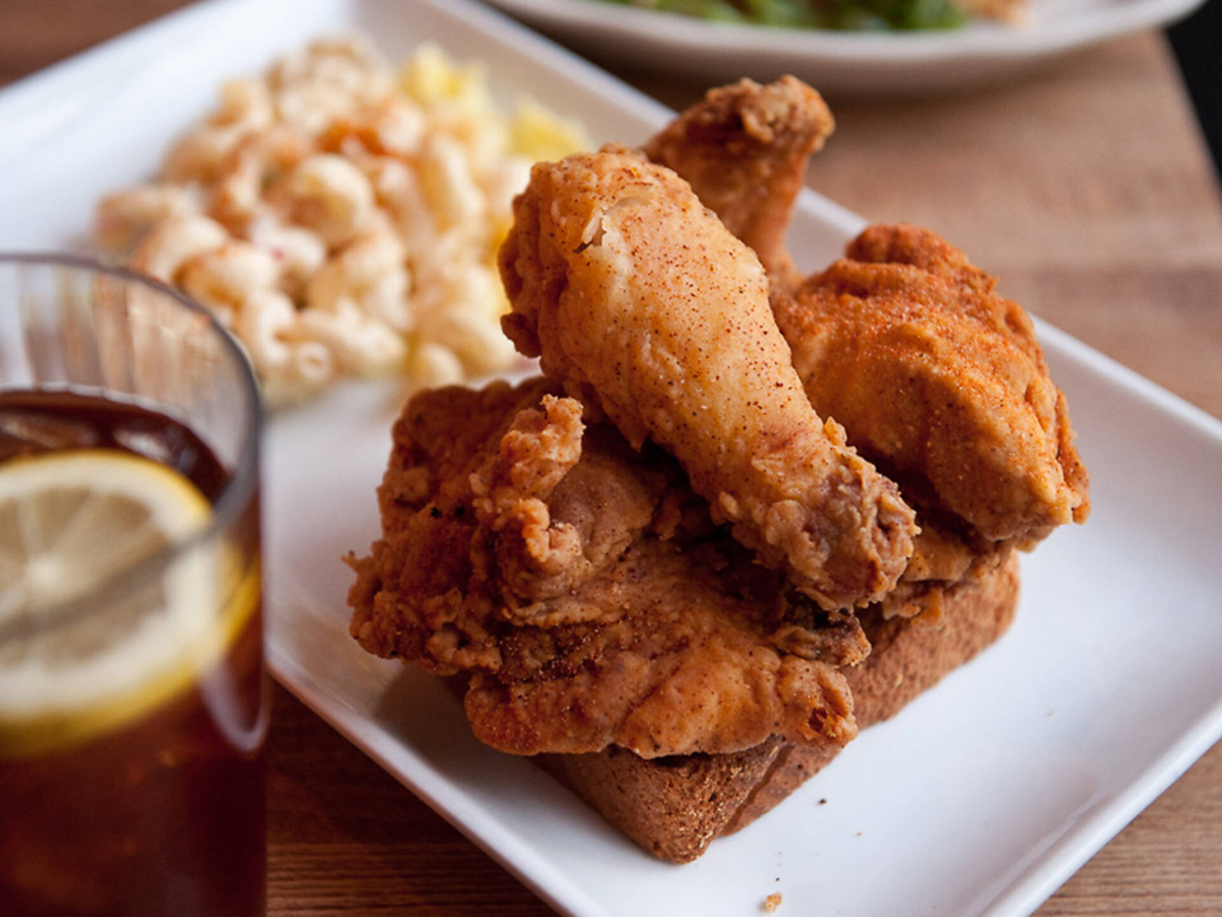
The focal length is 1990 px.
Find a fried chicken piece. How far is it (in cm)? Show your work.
Pixel: (584, 588)
Edge pixels: (382, 482), (852, 732)
Span in the image = √((852 − 382)² + (732 − 482)²) = 532 px
True span ≈ 10.7 cm
Depth = focal length × true span ÷ span in the image = 1990 × 10.7 ÷ 532 = 40.0 cm
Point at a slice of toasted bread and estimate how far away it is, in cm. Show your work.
Pixel: (778, 765)
Edge pixels: (612, 824), (1016, 604)
Span in the image = √((1016 − 612)² + (824 − 604)²) = 460 px
True span ≈ 9.6 cm
Depth = focal length × true span ÷ span in the image = 1990 × 9.6 ÷ 460 = 41.5 cm
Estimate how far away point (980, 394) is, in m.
0.403
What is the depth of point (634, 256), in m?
0.395
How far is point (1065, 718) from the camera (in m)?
0.449
